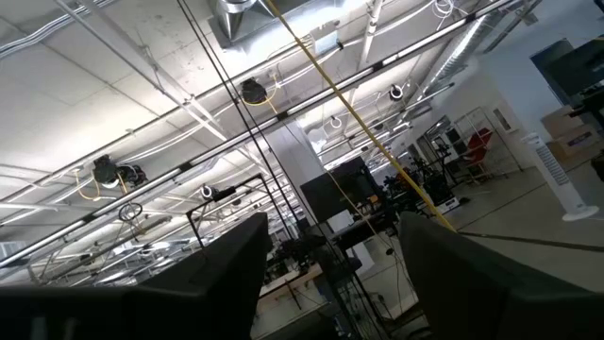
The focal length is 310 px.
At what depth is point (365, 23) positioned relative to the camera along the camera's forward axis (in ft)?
8.647

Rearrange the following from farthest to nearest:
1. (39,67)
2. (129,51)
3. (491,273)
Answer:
(39,67) → (129,51) → (491,273)

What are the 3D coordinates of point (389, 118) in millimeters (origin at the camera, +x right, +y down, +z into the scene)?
(1283, -791, 4541)

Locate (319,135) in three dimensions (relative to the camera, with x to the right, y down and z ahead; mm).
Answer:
(208, -461, 3896)

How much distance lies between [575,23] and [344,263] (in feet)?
12.213

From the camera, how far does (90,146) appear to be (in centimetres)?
230.0

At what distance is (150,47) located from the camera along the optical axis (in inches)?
67.94

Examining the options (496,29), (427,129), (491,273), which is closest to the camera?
(491,273)

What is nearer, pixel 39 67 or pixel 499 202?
pixel 39 67

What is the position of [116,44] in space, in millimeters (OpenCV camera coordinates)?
(-791, -538, 1282)

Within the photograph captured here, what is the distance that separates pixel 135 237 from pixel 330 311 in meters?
2.752

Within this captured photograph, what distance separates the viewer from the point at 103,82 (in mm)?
1797

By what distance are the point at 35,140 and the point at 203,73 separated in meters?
1.157

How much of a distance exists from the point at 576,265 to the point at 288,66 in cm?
264.3

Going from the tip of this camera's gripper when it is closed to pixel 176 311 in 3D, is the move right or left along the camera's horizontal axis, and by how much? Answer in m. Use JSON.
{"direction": "left", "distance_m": 0.029}

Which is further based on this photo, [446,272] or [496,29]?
[496,29]

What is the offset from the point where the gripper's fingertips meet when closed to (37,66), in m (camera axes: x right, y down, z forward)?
(-1.334, -0.542, 1.395)

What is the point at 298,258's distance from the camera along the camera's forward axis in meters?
2.662

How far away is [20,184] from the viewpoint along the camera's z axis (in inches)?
89.90

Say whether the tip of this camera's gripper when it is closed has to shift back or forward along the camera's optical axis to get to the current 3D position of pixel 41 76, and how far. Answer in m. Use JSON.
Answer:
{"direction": "forward", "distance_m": 1.449}

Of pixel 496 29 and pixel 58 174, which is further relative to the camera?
pixel 496 29

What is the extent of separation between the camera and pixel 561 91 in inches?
119.40

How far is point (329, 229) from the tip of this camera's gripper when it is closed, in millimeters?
2554

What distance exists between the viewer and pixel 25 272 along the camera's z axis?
10.921 ft

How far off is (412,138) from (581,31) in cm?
223.9

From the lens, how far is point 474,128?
4.315m

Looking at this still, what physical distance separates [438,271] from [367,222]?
2394 mm
